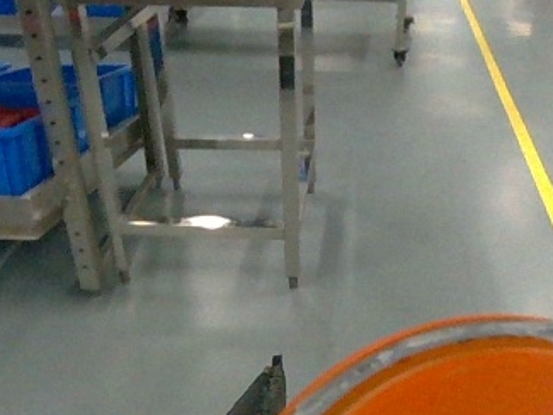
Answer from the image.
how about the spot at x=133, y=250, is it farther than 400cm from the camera no
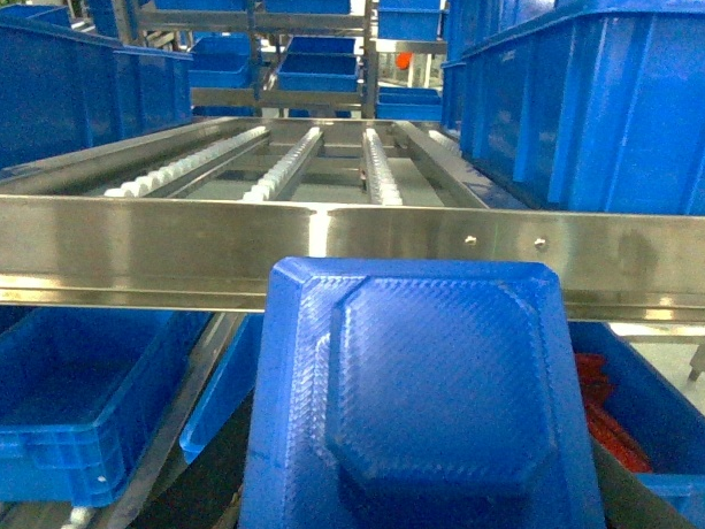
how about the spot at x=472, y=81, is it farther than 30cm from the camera yes
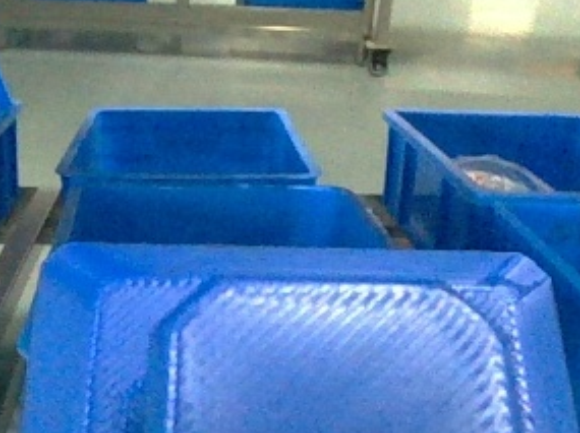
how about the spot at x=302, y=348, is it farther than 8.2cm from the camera no
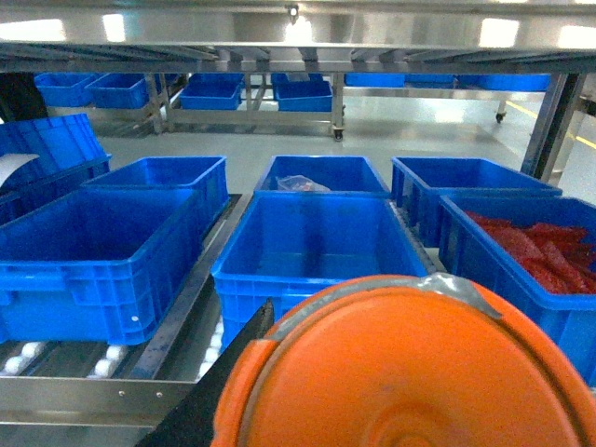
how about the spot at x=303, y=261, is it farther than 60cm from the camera yes
